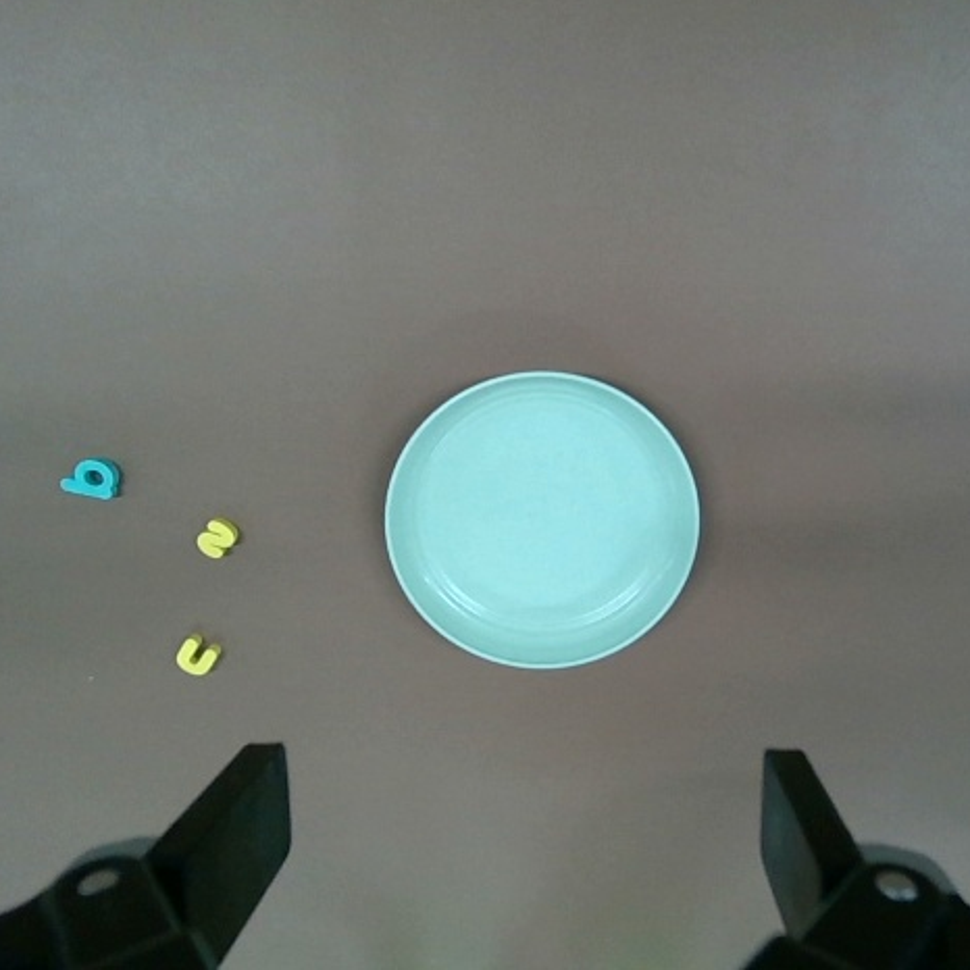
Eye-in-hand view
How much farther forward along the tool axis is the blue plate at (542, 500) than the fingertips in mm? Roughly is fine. It's 366 mm.
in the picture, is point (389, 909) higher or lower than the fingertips In the picture, point (389, 909) appears lower than the fingertips.
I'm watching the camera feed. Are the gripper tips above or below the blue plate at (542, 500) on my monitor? In the 2D image, the gripper tips are below the blue plate at (542, 500).
